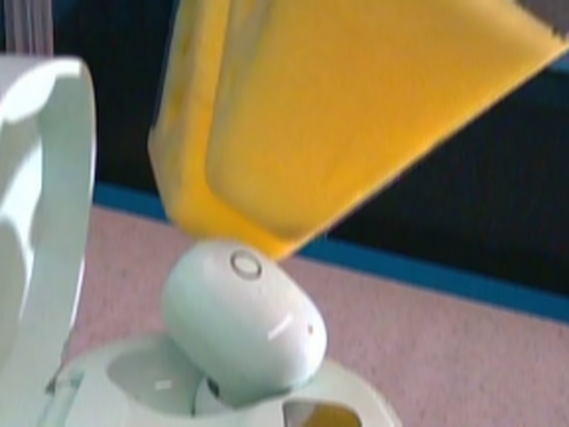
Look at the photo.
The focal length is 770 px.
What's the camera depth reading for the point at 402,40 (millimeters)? 83 mm.
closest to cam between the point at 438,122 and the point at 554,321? The point at 438,122.
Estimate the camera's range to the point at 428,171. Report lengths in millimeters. 744 mm.
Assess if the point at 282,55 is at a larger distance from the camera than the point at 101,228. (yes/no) No.
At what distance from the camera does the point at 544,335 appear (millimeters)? 655 mm.
